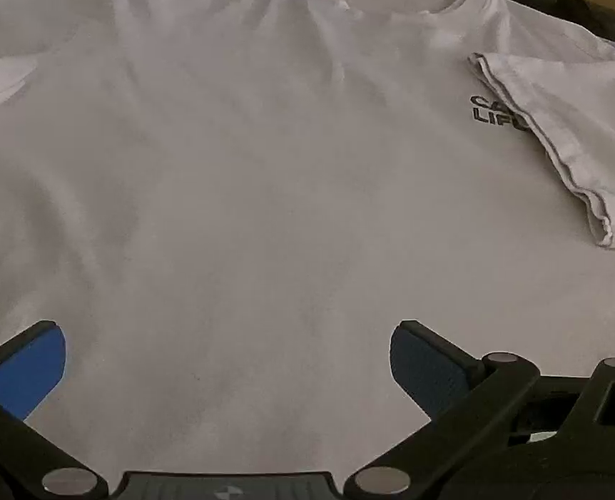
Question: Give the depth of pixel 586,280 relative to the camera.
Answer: Around 241 millimetres

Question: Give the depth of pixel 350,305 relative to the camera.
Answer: Around 221 millimetres

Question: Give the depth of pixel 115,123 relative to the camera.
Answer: Around 275 millimetres

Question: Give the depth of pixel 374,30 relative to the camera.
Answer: Around 363 millimetres

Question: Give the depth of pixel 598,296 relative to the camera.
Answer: Around 235 millimetres

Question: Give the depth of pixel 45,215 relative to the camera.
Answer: Around 230 millimetres

